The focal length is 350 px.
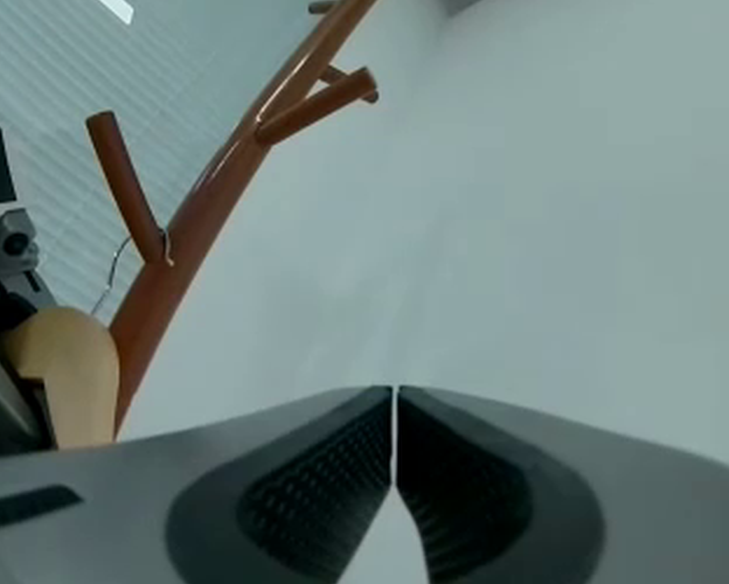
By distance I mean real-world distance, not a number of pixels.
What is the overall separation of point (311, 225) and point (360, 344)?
25.8 centimetres

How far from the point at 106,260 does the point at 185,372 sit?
0.21 meters

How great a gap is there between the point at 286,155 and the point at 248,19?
0.967 ft

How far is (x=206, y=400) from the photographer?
56.3 cm

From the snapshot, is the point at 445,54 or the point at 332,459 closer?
the point at 332,459

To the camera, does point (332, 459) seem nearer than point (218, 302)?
Yes

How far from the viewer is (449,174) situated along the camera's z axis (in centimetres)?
61.0

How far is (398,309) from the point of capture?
0.56 metres

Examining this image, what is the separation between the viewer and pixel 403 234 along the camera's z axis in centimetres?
62.7

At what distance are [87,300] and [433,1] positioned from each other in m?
1.23

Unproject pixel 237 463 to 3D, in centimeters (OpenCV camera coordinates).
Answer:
(-2.5, 3.4, 6.8)

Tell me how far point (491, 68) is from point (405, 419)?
81.9cm

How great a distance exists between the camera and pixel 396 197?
691 millimetres

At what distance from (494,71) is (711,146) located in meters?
0.51

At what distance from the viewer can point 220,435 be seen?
0.254 ft

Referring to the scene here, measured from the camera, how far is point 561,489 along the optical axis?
57mm

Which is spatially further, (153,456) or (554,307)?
(554,307)

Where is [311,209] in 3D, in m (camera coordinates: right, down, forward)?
(-0.106, -0.162, 0.684)

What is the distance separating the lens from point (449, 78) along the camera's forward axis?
75.5cm

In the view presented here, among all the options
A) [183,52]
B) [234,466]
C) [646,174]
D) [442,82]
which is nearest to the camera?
[234,466]

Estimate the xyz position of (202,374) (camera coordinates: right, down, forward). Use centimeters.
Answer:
(-26.0, 14.0, 56.1)

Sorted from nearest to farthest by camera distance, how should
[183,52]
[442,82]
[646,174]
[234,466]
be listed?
[234,466], [646,174], [183,52], [442,82]

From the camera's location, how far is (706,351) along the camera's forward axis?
250 mm
